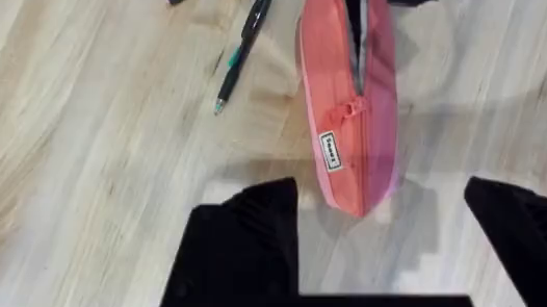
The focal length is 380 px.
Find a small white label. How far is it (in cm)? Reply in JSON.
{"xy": [328, 141], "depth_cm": 34.6}
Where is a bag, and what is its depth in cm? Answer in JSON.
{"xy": [346, 35], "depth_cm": 31.8}
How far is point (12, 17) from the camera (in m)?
0.417
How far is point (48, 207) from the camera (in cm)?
39.3
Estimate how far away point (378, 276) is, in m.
0.383
